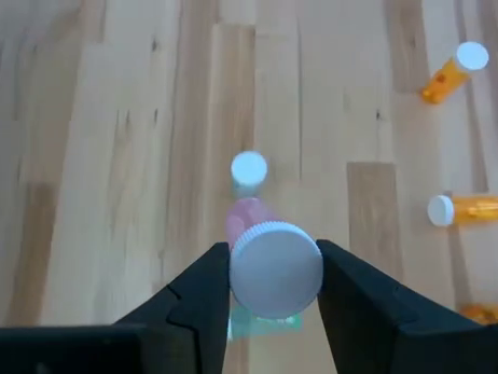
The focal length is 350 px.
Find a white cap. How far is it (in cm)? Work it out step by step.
Location: (276, 260)
Edges: (276, 221), (276, 318)
Size in pixels = 318 - 221 = 97 px
Real size ≈ 2.6 cm
Depth = focal length × real size / size in pixels = 350 × 2.6 / 97 = 9.4 cm
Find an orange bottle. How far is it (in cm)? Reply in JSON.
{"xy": [470, 59], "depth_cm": 28.5}
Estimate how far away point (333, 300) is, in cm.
8.6
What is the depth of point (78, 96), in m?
0.339
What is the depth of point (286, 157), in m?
0.328
